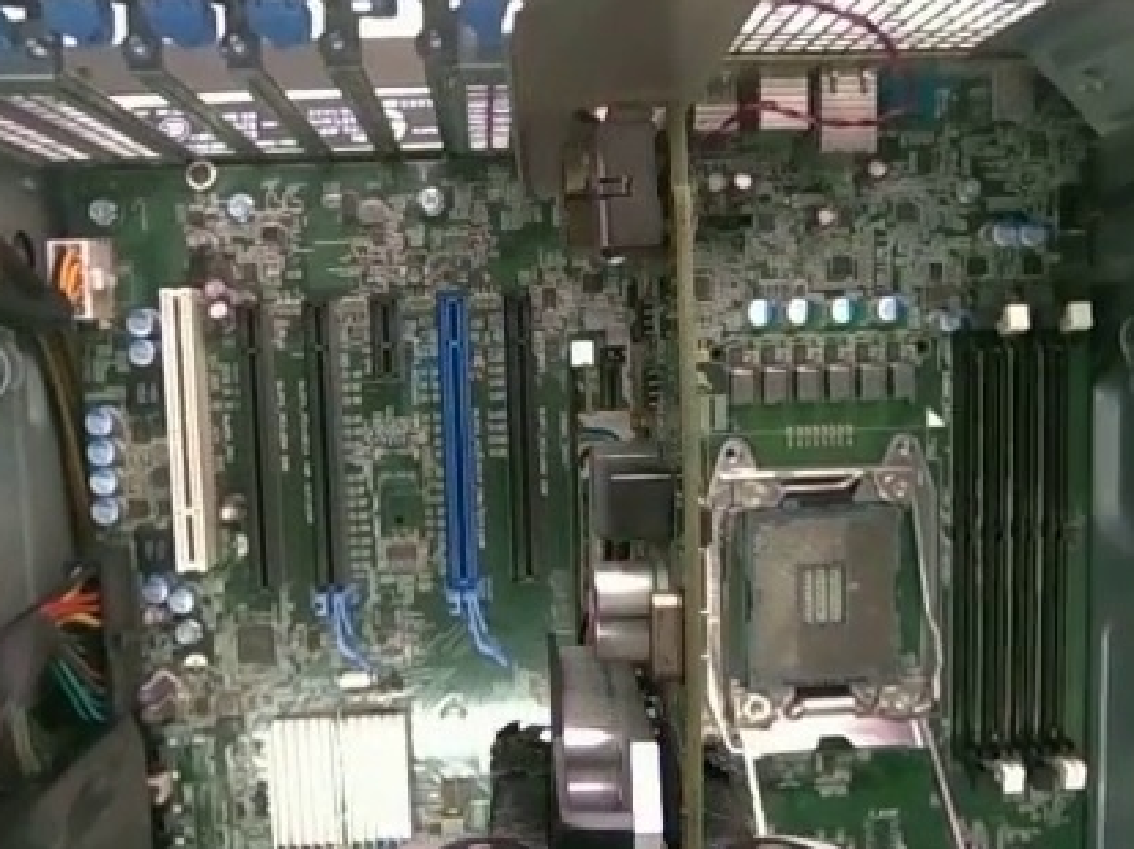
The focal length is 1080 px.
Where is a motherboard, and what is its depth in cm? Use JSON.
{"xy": [365, 371], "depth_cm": 33.6}
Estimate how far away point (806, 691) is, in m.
0.350
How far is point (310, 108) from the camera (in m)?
0.266
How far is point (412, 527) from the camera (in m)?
0.340
